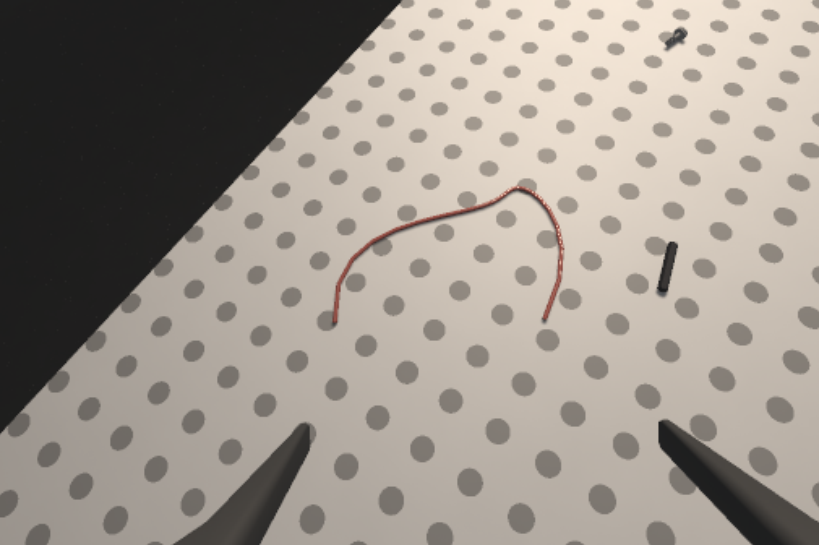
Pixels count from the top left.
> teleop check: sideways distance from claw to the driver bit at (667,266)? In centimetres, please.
16.1 centimetres to the right
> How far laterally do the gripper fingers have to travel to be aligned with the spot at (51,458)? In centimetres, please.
28.3 centimetres to the left
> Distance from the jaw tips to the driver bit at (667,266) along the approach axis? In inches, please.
10.1 inches
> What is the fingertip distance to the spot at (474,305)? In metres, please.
0.256 metres
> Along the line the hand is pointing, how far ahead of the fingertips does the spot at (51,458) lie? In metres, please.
0.209 metres
